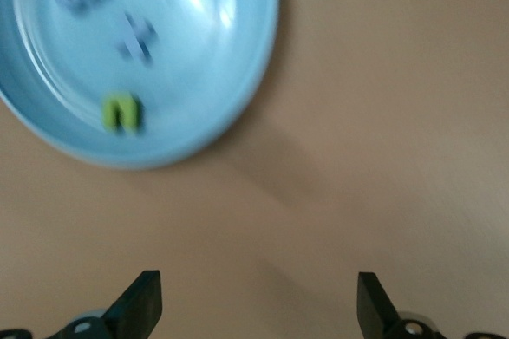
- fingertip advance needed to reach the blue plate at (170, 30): 6.0 centimetres
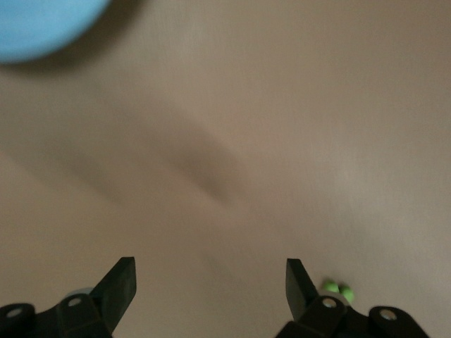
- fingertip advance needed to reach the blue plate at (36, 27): 3.3 centimetres
